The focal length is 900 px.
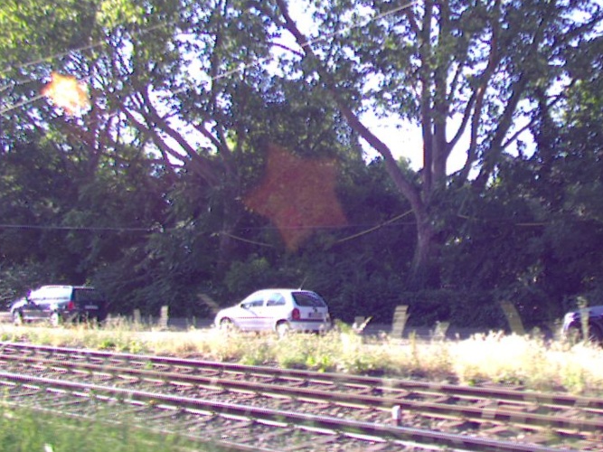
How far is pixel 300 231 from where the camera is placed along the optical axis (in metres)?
34.6

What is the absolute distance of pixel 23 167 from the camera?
45.6 meters

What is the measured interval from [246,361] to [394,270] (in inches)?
1000

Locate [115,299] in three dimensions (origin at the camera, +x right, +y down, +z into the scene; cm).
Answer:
(-790, 312, 4004)

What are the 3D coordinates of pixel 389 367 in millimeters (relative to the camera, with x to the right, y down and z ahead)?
(1366, 2124, 13778)

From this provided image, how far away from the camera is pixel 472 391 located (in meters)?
11.8

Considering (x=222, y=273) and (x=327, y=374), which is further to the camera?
(x=222, y=273)

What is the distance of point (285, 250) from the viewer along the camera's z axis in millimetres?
34346

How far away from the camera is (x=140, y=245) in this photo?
136 ft

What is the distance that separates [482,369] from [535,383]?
954mm

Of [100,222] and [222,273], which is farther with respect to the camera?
[100,222]

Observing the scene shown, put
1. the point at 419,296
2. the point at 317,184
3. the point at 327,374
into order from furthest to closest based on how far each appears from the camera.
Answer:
1. the point at 317,184
2. the point at 419,296
3. the point at 327,374

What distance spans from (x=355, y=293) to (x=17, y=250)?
2286cm

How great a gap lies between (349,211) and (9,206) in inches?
783

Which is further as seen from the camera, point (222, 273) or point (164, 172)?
point (164, 172)

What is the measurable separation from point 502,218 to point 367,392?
13.6 m

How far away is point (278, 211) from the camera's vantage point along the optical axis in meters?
34.5

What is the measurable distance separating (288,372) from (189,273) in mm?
23909

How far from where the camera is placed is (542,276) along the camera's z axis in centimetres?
2550

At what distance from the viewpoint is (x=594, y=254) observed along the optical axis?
84.2 ft

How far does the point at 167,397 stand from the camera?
12.4m

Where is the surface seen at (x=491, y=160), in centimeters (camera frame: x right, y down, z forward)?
(533, -178, 2487)

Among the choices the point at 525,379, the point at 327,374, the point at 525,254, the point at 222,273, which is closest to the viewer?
the point at 525,379
